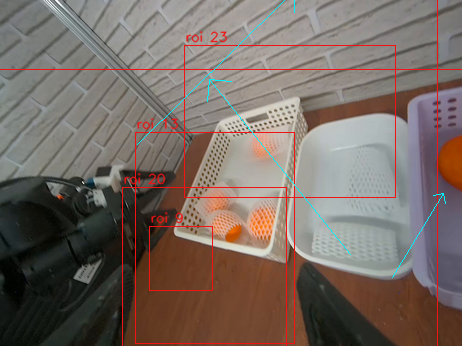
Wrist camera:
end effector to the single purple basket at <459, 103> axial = 9.2 inches
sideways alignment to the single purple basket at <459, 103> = 13.3 inches to the right
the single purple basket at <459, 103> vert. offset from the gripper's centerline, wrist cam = 0.8 inches up
